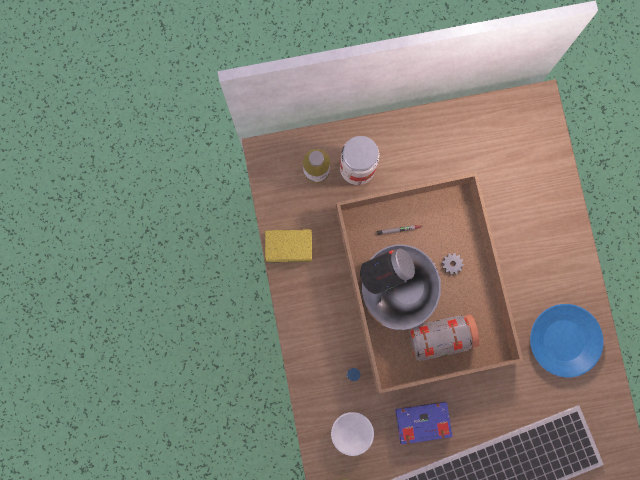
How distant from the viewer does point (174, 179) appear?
283.5cm

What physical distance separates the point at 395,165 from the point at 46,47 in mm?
1413

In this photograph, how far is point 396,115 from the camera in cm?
202.7

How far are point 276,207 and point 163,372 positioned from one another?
96.1cm

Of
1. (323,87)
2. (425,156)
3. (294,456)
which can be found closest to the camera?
(323,87)

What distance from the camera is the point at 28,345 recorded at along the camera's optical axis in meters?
2.764

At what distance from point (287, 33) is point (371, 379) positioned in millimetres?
1352

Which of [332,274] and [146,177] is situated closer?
[332,274]

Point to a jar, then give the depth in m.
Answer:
(444, 337), 1.884 m

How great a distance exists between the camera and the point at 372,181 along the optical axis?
2.007 m

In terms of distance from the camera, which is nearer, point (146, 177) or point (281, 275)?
point (281, 275)

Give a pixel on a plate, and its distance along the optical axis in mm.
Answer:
(566, 340), 1957 mm

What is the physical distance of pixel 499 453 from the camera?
191.2cm

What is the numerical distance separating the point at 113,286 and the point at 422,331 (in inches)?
48.15

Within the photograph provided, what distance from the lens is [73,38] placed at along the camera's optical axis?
9.500 ft

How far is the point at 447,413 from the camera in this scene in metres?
1.907

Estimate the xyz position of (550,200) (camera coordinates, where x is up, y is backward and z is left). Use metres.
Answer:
(0.085, -2.002, -0.497)

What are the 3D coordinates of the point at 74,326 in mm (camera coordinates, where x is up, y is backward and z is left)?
(-258, -2772, 734)

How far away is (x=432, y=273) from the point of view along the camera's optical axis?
191.5 cm
